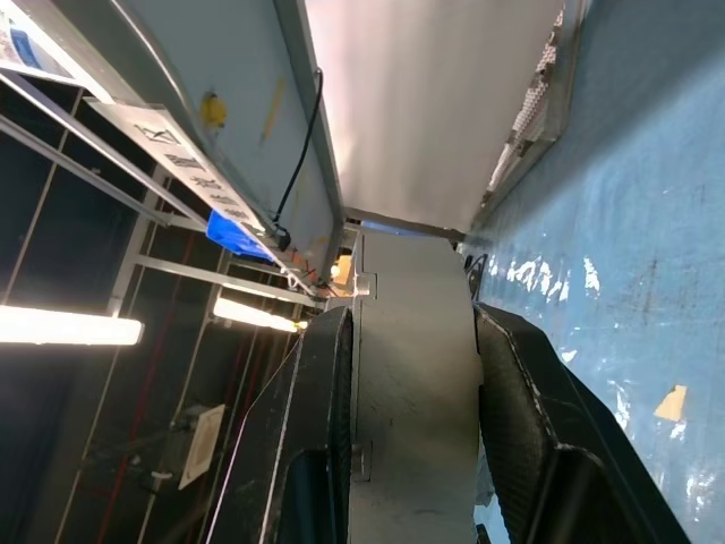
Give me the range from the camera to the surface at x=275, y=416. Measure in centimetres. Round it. 7 centimetres
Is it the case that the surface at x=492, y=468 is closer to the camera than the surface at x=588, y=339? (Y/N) Y
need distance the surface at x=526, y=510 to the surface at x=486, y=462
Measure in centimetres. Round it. 2 centimetres
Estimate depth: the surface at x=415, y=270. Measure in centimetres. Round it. 10 centimetres
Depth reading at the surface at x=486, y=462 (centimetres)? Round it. 9 centimetres
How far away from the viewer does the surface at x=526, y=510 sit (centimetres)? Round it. 7 centimetres
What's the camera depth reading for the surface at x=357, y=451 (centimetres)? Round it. 8 centimetres
